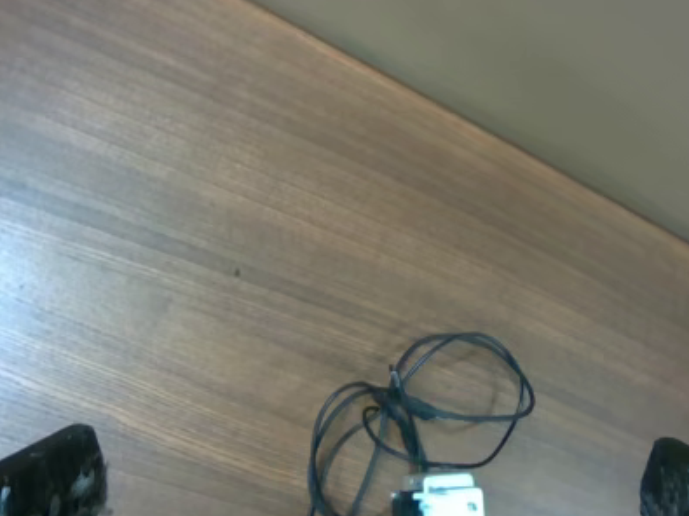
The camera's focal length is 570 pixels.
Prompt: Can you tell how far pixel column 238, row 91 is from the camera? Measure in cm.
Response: Estimated at 50.8 cm.

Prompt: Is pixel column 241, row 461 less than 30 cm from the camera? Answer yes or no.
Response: No

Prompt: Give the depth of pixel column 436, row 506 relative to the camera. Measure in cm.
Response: 33.8 cm or so.

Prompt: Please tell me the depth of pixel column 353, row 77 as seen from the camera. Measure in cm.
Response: Looks like 54.6 cm.

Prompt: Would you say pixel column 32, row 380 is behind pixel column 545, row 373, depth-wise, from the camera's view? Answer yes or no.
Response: No

